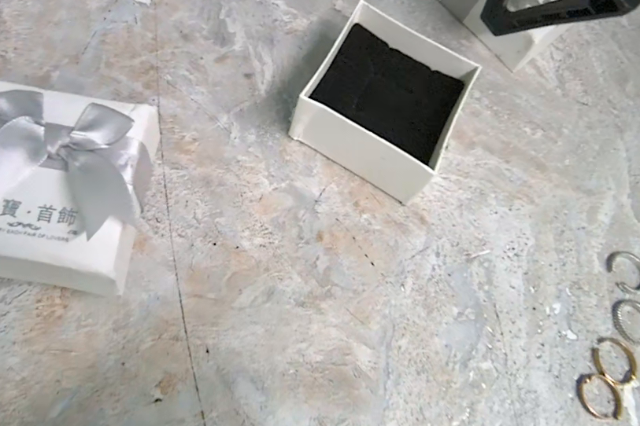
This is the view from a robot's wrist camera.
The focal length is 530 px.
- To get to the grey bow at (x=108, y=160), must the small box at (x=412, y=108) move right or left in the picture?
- left
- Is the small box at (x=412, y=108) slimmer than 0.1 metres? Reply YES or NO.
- YES
